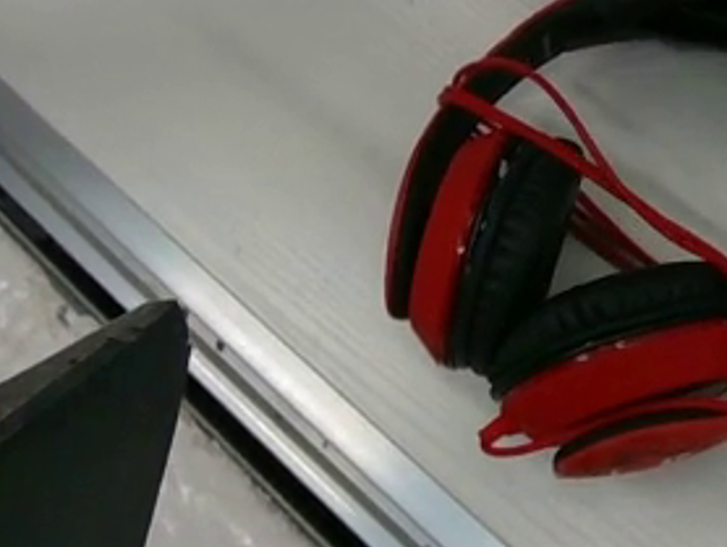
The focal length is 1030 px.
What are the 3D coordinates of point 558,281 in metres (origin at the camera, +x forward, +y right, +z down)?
(0.382, 0.073, 0.003)

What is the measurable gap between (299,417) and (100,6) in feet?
0.71

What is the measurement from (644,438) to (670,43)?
166 millimetres

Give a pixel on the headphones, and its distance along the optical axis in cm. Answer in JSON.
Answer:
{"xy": [621, 294], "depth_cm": 30.3}

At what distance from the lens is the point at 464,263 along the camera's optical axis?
318 millimetres

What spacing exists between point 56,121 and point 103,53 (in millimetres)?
38

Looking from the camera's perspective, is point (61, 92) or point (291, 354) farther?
point (61, 92)

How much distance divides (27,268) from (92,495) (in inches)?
14.60

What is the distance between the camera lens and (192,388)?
44.7 centimetres

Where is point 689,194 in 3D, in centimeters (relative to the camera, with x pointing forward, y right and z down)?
(37.9, 12.3, -2.9)

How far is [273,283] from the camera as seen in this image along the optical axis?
43.6 cm

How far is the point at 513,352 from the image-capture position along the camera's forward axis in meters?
0.32

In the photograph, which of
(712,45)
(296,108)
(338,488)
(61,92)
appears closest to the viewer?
(712,45)

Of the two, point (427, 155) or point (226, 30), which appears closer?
point (427, 155)

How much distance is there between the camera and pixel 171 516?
42.4cm

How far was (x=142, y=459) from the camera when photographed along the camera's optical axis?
13.7 centimetres

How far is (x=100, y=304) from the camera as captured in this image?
465mm

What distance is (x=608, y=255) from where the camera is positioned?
373 millimetres
